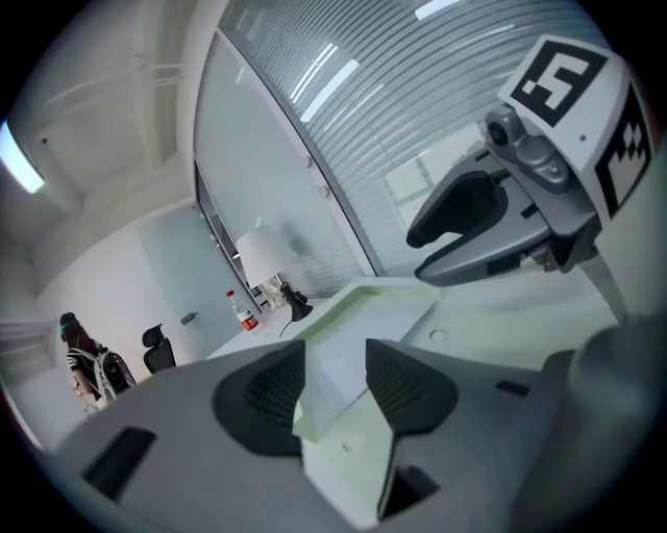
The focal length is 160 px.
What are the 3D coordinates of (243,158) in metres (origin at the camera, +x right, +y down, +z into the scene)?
(-0.369, -0.426, 0.506)

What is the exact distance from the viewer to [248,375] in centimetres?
5.0

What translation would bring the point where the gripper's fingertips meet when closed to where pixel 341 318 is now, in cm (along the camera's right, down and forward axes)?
(0.5, 7.3, 25.2)

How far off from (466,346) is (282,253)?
18.58 inches

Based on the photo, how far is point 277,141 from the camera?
377 mm

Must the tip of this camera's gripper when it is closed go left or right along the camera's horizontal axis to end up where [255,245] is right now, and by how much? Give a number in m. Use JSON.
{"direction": "left", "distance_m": 0.241}

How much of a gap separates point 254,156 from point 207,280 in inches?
56.05

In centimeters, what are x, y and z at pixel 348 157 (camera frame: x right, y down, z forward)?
(2.9, -24.4, 31.7)

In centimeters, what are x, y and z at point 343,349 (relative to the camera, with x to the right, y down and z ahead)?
(1.4, 15.9, 27.5)

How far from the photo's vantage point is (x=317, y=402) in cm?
18.4

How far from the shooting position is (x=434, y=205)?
0.11 metres

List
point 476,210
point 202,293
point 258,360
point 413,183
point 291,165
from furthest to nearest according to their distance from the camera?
point 202,293 > point 291,165 > point 413,183 > point 476,210 > point 258,360

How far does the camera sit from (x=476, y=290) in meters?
0.23

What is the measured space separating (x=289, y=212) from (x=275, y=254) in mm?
170

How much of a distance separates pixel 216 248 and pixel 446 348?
191.6 centimetres

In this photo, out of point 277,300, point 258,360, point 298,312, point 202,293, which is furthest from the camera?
point 202,293

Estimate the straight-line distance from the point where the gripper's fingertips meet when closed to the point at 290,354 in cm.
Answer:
4.8

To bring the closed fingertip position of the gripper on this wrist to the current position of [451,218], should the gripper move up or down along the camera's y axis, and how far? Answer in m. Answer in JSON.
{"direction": "up", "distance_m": 0.092}

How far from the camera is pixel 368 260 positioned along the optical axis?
39.7 cm

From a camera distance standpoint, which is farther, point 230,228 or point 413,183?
point 230,228

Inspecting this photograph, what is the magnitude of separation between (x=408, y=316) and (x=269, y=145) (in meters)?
0.60

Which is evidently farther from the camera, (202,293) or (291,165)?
(202,293)

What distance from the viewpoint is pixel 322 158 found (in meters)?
0.35

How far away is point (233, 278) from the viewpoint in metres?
1.50

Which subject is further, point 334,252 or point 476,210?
point 334,252

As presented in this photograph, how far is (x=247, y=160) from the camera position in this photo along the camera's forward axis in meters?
0.50

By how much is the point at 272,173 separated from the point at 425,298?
22.40 inches
